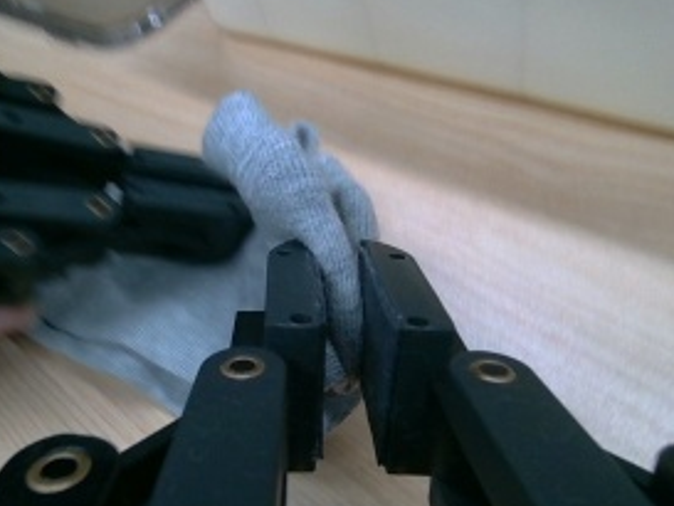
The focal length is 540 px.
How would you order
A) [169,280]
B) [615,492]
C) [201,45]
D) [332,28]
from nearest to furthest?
1. [615,492]
2. [169,280]
3. [332,28]
4. [201,45]

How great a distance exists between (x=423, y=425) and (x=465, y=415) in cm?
1.5

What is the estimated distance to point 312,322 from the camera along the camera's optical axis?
2.98 inches

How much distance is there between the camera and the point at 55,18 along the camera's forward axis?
0.32 m

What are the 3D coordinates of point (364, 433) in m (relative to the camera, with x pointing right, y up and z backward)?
(0.006, -0.043, -0.127)

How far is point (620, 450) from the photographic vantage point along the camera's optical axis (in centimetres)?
11.5

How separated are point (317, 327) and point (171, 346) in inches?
3.55

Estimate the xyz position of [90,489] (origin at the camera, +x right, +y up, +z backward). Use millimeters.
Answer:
(-25, -24, -51)

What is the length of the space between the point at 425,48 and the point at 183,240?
0.350 feet

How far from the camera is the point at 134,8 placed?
11.95 inches

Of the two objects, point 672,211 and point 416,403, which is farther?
point 672,211

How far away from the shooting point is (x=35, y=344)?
0.17 m

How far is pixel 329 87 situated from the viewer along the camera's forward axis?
21.6 cm

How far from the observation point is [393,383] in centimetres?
7.8

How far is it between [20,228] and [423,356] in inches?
3.79

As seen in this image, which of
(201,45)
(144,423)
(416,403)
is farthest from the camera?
(201,45)

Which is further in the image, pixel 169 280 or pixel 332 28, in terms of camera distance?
pixel 332 28

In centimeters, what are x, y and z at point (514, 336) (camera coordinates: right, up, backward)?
(4.3, -2.1, -13.5)

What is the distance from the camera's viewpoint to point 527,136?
175 millimetres

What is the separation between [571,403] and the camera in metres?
0.12

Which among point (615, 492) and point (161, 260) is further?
point (161, 260)

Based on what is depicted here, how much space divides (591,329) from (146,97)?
0.21m
